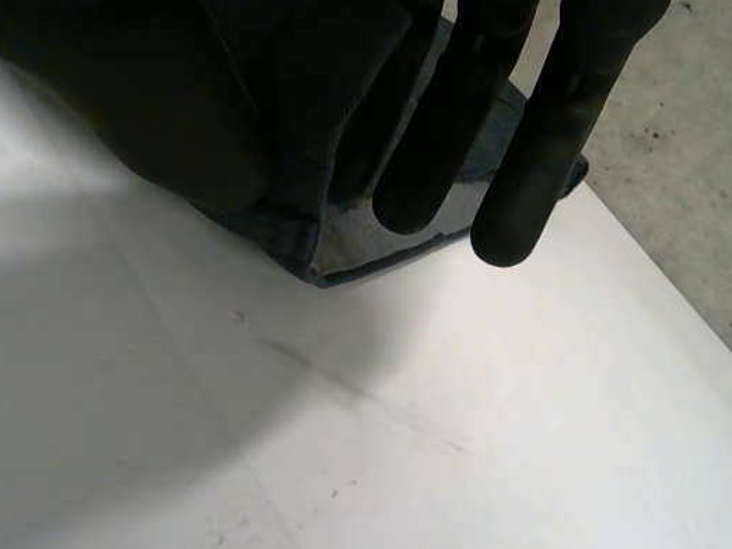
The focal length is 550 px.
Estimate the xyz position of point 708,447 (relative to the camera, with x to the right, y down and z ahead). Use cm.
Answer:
(20.0, 10.1, 33.5)

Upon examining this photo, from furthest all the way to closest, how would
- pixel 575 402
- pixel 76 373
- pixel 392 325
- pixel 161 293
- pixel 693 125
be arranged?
pixel 693 125, pixel 575 402, pixel 392 325, pixel 161 293, pixel 76 373

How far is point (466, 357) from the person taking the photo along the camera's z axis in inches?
8.40

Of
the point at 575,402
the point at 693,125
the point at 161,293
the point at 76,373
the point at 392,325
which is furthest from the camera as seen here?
the point at 693,125

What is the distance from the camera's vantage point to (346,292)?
0.19 meters

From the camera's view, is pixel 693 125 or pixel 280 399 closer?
pixel 280 399

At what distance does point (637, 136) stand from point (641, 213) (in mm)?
77

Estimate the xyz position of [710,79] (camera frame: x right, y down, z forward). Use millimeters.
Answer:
(317, -180, 514)

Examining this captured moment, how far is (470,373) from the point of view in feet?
0.69

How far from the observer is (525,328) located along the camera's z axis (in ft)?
0.86

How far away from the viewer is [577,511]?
20.2cm

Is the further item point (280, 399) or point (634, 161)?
point (634, 161)

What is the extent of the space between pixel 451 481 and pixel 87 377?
0.11 m

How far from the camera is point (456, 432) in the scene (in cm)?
18.2

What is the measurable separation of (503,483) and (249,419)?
9.4 centimetres

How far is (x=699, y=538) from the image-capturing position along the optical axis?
9.97 inches

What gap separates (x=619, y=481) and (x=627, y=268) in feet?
0.92

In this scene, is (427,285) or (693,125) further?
(693,125)

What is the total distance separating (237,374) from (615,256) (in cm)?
41.0

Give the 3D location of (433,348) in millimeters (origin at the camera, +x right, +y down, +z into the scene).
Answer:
(24, 26, 202)

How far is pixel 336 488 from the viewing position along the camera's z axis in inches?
5.41

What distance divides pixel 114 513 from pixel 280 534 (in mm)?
37

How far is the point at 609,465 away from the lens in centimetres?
23.9
